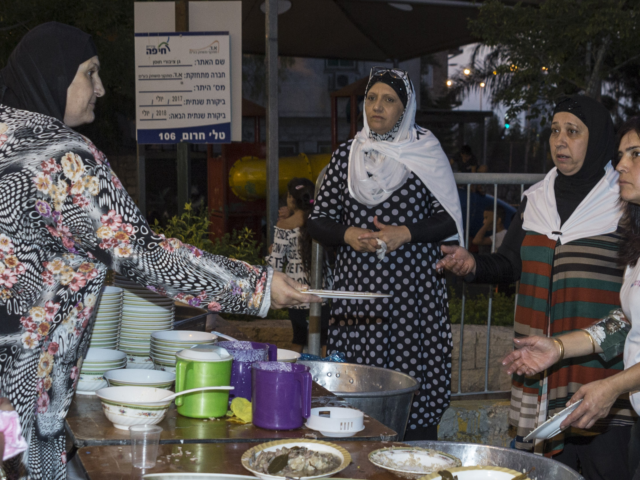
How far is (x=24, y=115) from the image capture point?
2375mm

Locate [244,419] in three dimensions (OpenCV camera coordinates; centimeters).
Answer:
(-23, 54, 265)

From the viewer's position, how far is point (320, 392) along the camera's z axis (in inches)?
117

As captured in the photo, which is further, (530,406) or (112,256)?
(530,406)

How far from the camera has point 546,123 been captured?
12031 mm

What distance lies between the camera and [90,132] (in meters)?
14.0

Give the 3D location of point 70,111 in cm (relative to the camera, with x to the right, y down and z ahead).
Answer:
(-73, -37, 257)

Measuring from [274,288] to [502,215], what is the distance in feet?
26.0

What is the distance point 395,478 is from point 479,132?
57.0 ft

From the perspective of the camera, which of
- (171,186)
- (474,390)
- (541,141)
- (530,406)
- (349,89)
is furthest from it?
(541,141)

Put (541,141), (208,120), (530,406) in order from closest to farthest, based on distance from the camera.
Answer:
(530,406) → (208,120) → (541,141)

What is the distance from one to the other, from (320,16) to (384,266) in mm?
9761

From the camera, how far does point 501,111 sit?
2047cm

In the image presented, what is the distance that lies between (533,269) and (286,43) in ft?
36.4

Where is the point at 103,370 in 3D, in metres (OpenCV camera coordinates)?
(-0.77, 0.46, 3.10)

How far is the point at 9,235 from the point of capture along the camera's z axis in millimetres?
2286

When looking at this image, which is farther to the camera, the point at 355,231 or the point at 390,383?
the point at 355,231

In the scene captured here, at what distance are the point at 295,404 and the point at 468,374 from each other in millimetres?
4037

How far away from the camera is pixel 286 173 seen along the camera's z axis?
1171cm

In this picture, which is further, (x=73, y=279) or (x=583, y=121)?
(x=583, y=121)

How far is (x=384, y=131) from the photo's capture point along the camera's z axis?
162 inches

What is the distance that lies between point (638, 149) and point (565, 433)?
1361 mm

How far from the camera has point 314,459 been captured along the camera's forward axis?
2.24 meters
